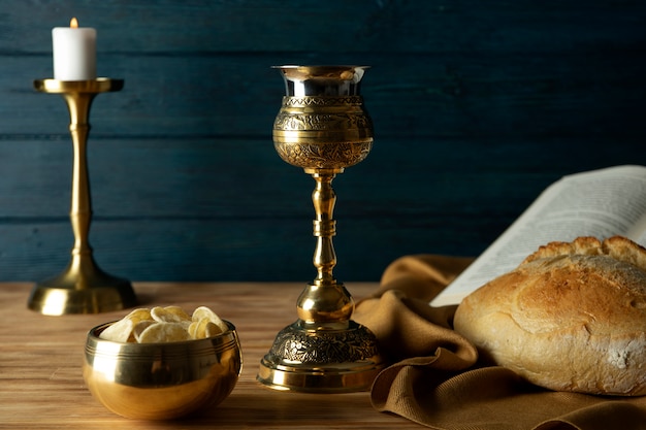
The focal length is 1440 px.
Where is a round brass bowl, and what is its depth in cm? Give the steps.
Position in the image: (161, 373)
Edges: (83, 375), (239, 371)
Apparent size = sqrt((239 - 83)^2 + (375 - 371)^2) = 156 px
True size ≈ 10.2 cm
Depth = focal length * true size / apparent size = 1440 * 10.2 / 156 = 94.2 cm
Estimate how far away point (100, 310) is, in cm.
125.3
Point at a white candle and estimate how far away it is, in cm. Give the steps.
Position in the image: (74, 53)
Edges: (72, 19), (76, 79)
Apparent size = sqrt((76 - 72)^2 + (79 - 19)^2) = 60 px
True size ≈ 5.3 cm
Depth = focal length * true size / apparent size = 1440 * 5.3 / 60 = 127.2 cm
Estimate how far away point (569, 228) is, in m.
1.23
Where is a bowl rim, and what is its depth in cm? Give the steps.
Position in the image: (103, 326)
Edges: (87, 337), (236, 336)
Apparent size = sqrt((236 - 87)^2 + (337 - 336)^2) = 149 px
True size ≈ 9.9 cm
Depth = focal length * true size / apparent size = 1440 * 9.9 / 149 = 95.7 cm
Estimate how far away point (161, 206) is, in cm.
147.3
